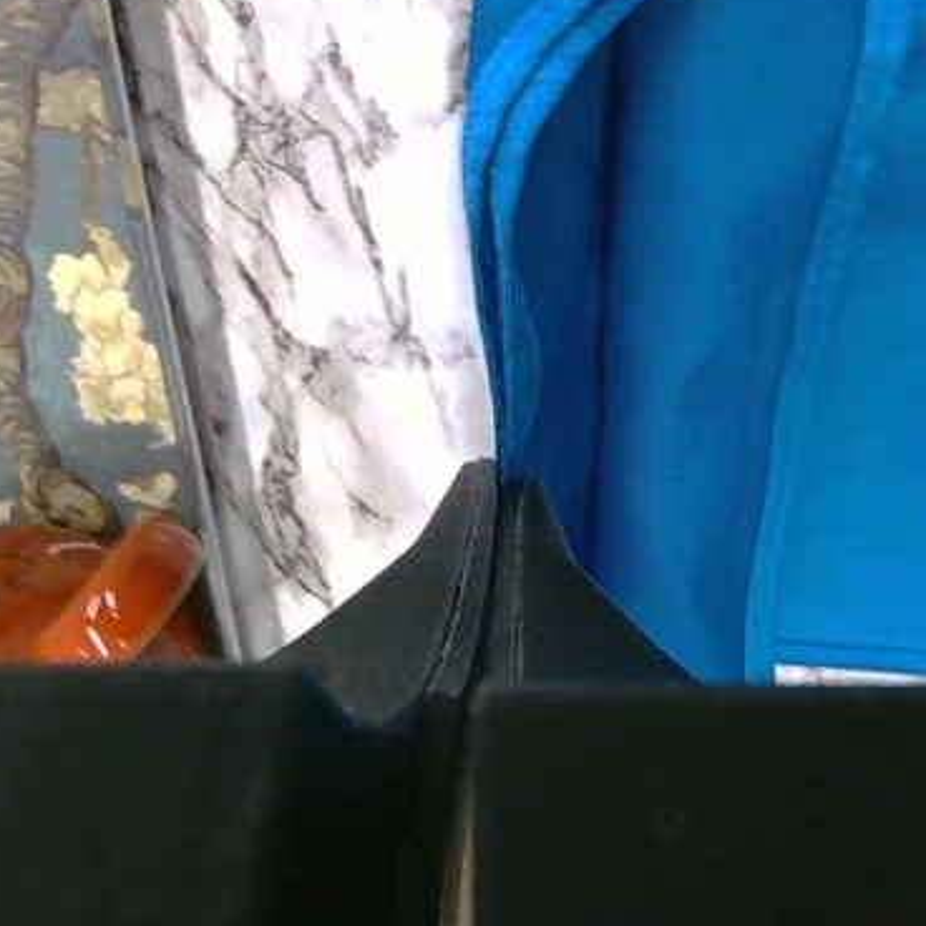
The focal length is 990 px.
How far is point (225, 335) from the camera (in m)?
0.208
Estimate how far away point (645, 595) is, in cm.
17.0
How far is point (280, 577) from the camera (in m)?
0.226
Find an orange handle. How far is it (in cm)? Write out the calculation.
Position in the image: (132, 592)
Edges: (90, 574), (157, 631)
Size in pixels = √((157 - 90)² + (631 - 574)²) = 88 px
Real size ≈ 1.5 cm
Distance from the camera = focal length · real size / size in pixels = 990 · 1.5 / 88 = 16.9 cm
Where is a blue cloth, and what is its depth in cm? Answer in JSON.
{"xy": [909, 124], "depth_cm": 15.2}
